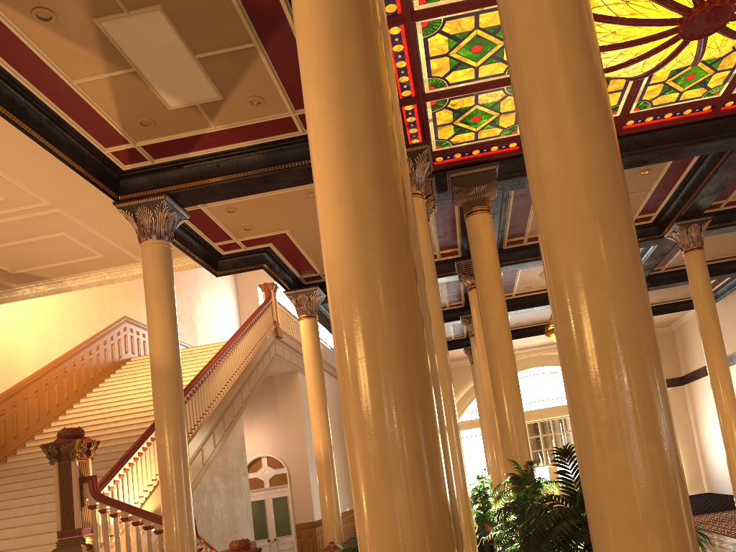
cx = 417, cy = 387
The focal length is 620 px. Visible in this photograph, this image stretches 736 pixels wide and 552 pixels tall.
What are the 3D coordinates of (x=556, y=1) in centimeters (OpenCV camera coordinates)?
(50, -143, 231)

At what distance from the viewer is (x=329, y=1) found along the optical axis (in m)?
2.40

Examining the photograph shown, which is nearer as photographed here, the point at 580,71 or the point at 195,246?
the point at 580,71

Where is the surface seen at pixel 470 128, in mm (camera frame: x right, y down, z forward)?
(606, -3169, 7644)

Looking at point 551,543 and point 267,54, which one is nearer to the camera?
point 551,543

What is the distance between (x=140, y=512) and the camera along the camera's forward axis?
728 centimetres

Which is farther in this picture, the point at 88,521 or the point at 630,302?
the point at 88,521

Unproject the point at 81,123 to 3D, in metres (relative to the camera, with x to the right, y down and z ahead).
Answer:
(-3.51, -2.72, 6.46)

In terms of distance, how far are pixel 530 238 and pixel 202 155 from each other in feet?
21.2

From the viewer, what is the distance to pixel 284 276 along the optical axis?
451 inches

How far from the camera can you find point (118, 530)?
7.29m

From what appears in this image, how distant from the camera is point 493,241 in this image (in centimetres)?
808

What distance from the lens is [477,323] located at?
37.4 ft

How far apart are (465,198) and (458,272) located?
3.33 meters

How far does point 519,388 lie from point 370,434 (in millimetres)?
5849

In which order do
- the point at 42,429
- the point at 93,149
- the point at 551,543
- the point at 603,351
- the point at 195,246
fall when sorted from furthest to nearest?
the point at 42,429, the point at 195,246, the point at 93,149, the point at 551,543, the point at 603,351

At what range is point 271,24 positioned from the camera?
5508 mm

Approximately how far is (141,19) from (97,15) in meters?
0.33

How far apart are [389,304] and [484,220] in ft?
20.3

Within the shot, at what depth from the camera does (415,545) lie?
211cm

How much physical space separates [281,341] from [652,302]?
11.0 m

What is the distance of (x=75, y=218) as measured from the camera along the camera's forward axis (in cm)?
861

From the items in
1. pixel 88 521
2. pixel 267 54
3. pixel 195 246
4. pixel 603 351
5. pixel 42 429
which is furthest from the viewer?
pixel 42 429
